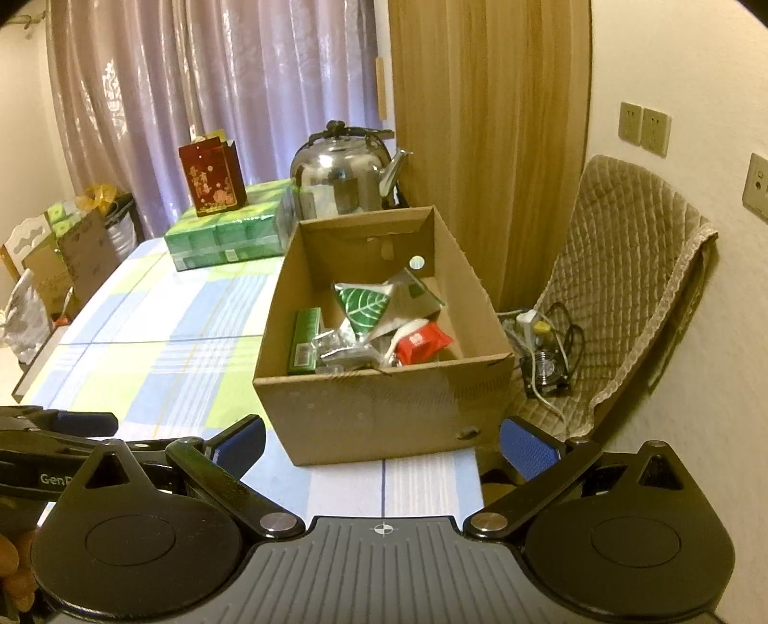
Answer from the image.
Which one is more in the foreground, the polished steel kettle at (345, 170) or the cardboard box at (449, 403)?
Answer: The cardboard box is nearer the lens.
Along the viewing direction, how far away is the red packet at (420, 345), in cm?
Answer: Maybe 40.8 cm.
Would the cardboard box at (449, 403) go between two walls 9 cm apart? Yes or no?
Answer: no
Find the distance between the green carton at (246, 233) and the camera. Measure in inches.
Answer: About 26.4 in from the camera.
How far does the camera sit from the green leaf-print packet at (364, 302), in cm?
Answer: Roughly 42.5 cm.
